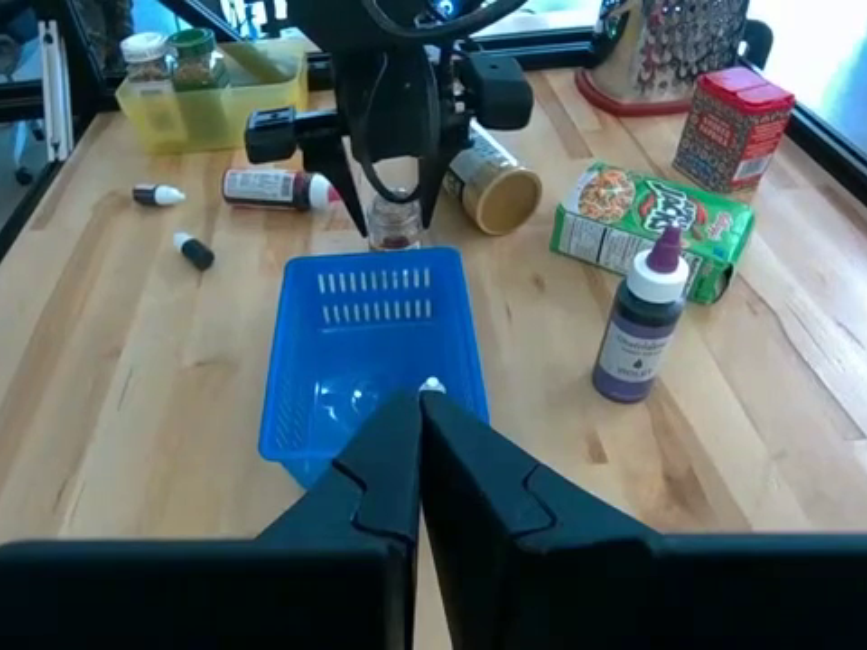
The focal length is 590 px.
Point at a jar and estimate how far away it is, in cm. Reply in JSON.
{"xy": [149, 56], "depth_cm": 55.2}
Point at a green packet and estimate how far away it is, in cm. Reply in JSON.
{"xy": [622, 204], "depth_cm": 42.5}
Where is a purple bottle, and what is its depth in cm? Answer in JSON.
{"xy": [651, 295], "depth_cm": 29.7}
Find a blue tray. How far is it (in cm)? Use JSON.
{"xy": [372, 322], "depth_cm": 41.2}
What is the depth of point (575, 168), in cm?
54.0
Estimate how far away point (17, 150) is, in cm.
230.1
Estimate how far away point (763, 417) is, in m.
0.339
